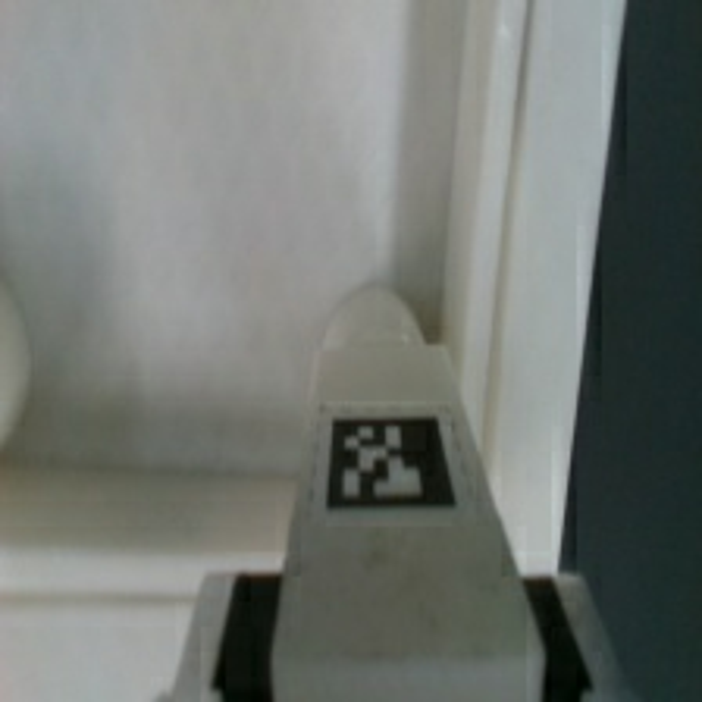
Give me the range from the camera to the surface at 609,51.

114 mm.

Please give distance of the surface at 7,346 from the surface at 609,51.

163 mm.

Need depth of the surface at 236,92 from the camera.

134 mm.

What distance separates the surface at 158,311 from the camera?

143 mm.

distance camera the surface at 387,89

137 mm.

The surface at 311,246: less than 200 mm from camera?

Yes.

